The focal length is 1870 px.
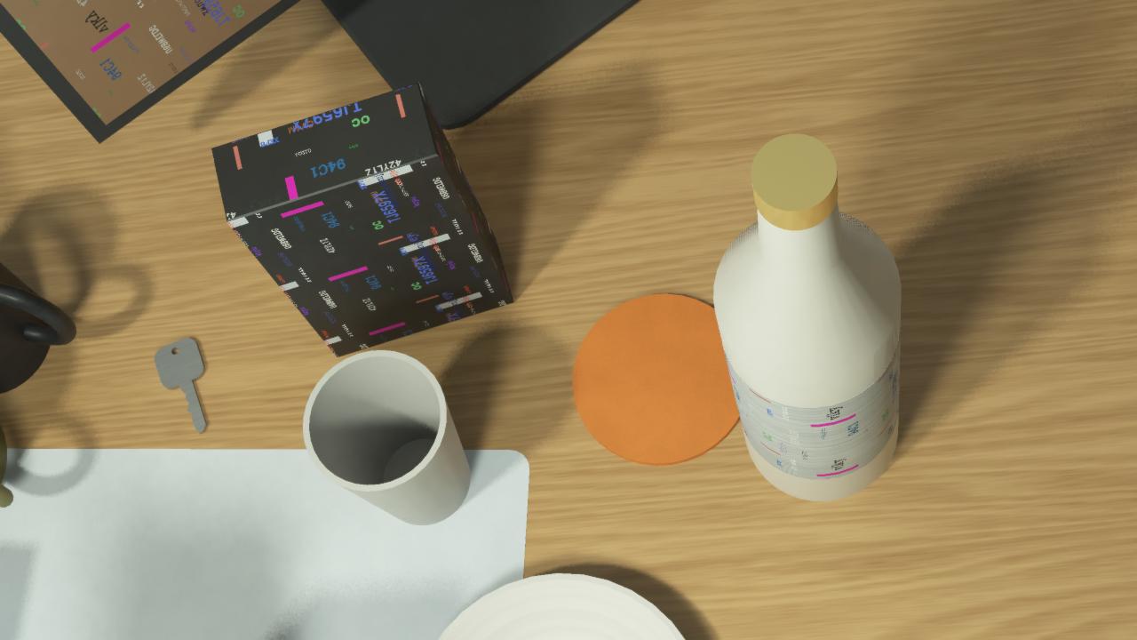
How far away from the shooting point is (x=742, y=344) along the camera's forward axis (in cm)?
75.0

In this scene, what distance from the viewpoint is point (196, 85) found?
1.060 m

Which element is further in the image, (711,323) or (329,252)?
(711,323)

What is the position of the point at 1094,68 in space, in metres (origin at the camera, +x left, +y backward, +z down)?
(-0.275, -0.977, -0.131)

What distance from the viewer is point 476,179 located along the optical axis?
1.011 metres

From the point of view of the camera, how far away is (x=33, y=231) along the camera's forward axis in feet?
3.422

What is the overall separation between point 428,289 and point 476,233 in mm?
57

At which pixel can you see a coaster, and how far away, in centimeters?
[655, 380], 95.0 centimeters

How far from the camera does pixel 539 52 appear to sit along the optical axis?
3.350ft

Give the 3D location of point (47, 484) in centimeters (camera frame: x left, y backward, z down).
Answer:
(27.5, -98.7, 8.7)

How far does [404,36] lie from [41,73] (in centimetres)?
21.6

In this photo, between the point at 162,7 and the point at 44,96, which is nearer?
the point at 162,7

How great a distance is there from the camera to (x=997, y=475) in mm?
910

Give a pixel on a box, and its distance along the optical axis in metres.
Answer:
(364, 220), 0.853 metres

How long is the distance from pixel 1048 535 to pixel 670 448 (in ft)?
0.616

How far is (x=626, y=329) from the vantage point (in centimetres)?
96.2

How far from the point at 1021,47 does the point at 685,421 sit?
0.887 ft

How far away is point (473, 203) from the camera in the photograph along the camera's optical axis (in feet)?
3.030

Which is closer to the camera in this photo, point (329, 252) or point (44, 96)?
point (329, 252)
